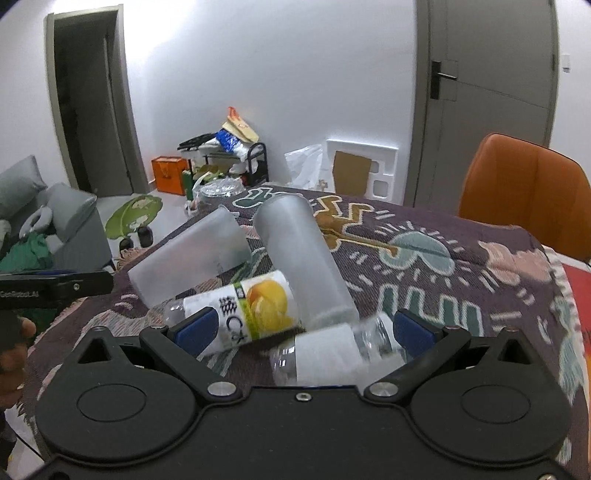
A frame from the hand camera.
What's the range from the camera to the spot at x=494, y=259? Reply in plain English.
Its depth is about 336 millimetres.
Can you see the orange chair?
Yes.
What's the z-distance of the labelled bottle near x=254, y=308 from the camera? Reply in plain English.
That's 233 millimetres.
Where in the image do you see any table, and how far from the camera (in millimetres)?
x=461, y=265, 335 millimetres
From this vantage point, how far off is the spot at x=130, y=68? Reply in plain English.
1725 millimetres.
